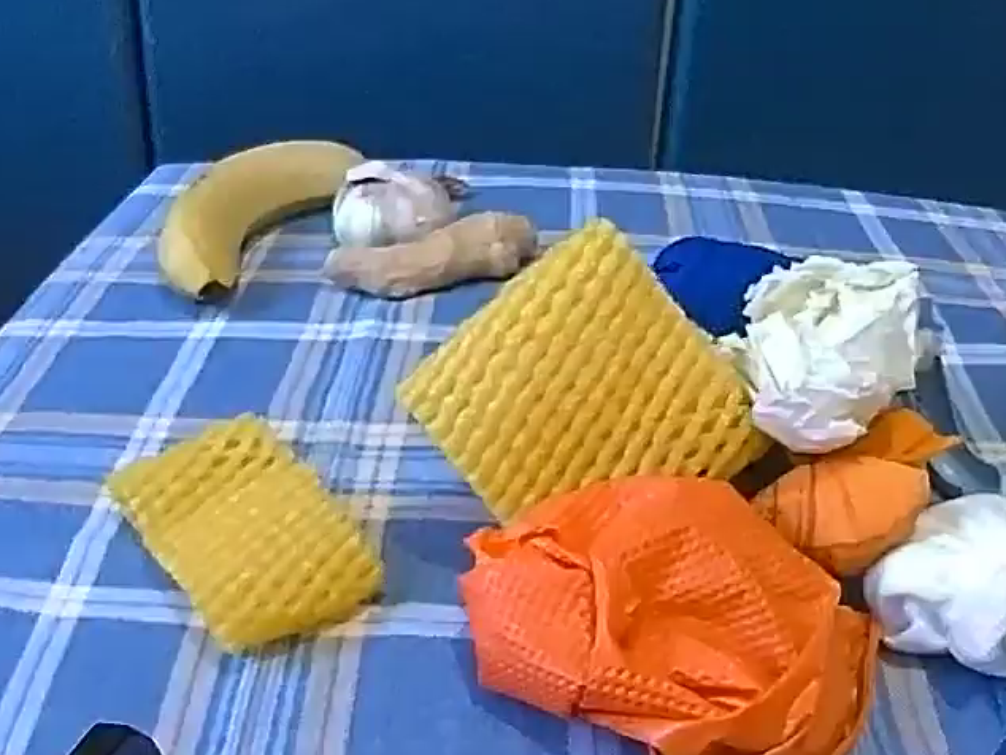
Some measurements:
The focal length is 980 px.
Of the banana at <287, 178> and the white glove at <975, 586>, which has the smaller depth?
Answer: white glove
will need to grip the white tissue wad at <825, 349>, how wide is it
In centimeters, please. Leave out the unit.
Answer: 5.5
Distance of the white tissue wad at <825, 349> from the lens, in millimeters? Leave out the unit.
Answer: 264
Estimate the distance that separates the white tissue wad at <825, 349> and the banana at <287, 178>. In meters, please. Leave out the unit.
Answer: 0.299
